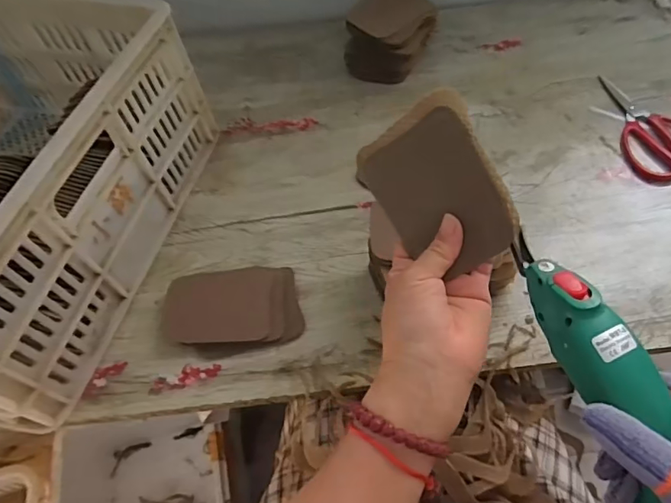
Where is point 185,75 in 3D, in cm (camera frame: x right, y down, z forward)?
(-17.8, -21.2, 62.6)

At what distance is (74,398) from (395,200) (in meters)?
0.376

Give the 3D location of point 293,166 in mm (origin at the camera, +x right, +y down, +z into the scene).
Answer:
(-52, -112, 668)

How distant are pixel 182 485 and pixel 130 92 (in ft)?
2.480

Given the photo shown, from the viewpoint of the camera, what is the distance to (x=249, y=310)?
53.8cm

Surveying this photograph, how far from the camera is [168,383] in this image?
1.740 ft

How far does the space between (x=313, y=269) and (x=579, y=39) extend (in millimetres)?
552

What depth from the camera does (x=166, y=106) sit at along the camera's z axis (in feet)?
1.979

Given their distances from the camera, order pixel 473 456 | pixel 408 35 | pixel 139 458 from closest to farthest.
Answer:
pixel 473 456, pixel 408 35, pixel 139 458

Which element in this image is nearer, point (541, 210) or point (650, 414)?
point (650, 414)

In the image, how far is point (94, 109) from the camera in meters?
0.491

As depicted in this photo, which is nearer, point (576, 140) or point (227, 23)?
point (576, 140)

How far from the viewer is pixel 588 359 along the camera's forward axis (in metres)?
0.277

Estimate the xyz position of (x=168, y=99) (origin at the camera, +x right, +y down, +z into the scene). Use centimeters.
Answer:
(-19.0, -17.7, 60.6)

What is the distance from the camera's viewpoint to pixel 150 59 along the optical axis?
56.3 cm

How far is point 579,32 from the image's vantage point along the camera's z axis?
735 mm

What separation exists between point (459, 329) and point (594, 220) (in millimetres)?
330

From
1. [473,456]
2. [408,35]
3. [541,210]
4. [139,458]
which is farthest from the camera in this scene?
[139,458]

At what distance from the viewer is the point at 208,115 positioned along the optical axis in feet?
2.263

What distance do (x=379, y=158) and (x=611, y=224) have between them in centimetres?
33.3

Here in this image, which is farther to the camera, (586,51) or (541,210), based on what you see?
(586,51)

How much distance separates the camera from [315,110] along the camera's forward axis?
72.7 centimetres

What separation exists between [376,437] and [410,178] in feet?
0.578
